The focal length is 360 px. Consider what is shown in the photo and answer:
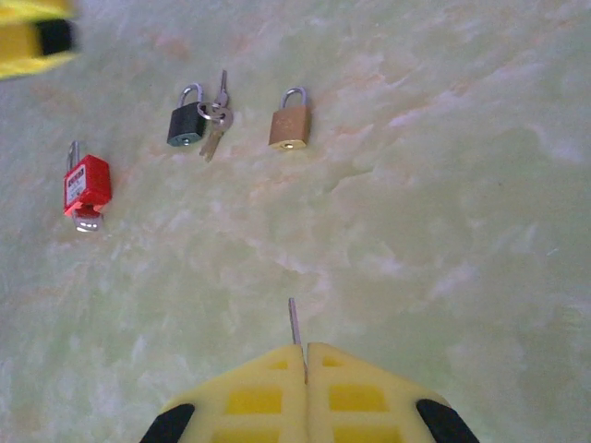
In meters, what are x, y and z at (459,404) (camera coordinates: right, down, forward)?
(0.065, 0.074, 0.144)

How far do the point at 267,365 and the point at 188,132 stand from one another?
226 millimetres

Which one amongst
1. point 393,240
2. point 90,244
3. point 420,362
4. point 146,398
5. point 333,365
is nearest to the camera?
point 333,365

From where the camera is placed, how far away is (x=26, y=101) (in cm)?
50.0

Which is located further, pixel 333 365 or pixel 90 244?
pixel 90 244

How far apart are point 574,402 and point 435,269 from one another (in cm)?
6.7

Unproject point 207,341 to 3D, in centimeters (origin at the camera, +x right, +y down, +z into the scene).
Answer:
(-5.5, 7.3, 21.9)

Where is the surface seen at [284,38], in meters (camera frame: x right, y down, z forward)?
(-0.010, -0.134, 0.260)

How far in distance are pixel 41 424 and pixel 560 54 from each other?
0.415m

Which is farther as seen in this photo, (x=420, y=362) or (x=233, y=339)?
(x=233, y=339)

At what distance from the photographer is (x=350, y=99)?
215 mm

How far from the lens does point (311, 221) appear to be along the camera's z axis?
0.204 m

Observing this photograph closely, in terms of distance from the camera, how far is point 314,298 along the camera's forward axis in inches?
7.48

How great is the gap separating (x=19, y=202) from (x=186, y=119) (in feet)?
0.941

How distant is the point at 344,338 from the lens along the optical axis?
176 mm

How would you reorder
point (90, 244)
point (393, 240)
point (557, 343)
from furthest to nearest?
point (90, 244) → point (393, 240) → point (557, 343)

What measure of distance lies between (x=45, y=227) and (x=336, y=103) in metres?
0.329

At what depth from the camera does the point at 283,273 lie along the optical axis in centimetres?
20.4

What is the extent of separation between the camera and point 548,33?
6.56 inches

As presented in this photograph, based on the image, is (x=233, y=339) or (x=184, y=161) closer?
(x=233, y=339)

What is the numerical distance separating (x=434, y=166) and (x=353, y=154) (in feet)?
0.150

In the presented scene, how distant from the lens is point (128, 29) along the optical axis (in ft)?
1.302

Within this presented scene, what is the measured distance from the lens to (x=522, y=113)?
0.163m
